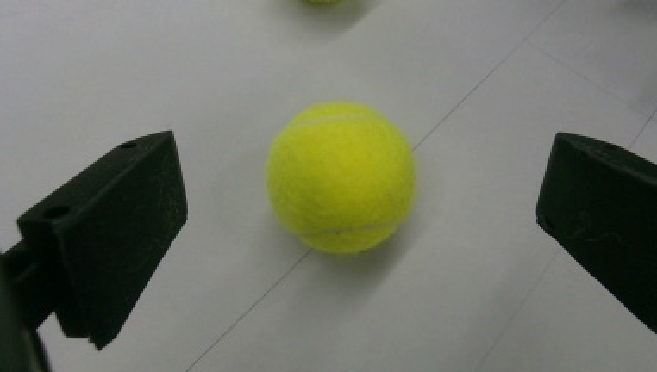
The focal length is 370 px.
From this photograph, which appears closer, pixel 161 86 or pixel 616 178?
pixel 616 178

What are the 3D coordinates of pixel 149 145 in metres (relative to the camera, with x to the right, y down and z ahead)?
(-0.039, -0.009, 0.081)

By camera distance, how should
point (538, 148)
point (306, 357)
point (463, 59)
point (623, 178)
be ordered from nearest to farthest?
point (623, 178) < point (306, 357) < point (538, 148) < point (463, 59)

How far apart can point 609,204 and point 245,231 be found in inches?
5.95

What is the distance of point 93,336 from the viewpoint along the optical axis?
6.3 centimetres

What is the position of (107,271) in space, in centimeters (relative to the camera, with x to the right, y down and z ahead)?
(-3.9, 1.5, 6.6)

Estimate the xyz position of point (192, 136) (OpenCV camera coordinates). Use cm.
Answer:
(-7.6, -2.8, 21.0)

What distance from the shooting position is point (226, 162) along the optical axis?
20.3cm

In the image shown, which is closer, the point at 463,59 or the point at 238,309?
the point at 238,309

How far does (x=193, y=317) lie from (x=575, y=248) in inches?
5.94

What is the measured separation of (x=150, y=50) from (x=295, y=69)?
9.5 centimetres

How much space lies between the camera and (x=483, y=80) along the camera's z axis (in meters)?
0.235

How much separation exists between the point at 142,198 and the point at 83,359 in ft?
0.419

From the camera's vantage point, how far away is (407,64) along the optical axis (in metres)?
0.238

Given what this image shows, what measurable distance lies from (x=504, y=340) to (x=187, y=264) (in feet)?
0.496

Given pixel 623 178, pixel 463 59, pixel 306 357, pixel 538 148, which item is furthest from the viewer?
pixel 463 59

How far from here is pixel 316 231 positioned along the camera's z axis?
14.7cm

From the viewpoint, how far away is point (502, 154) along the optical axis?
21.1 cm

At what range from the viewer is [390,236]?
7.41 inches

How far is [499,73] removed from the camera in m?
0.238

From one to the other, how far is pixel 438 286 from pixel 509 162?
3.35 inches

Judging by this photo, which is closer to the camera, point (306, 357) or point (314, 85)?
point (306, 357)

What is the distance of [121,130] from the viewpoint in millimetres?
213
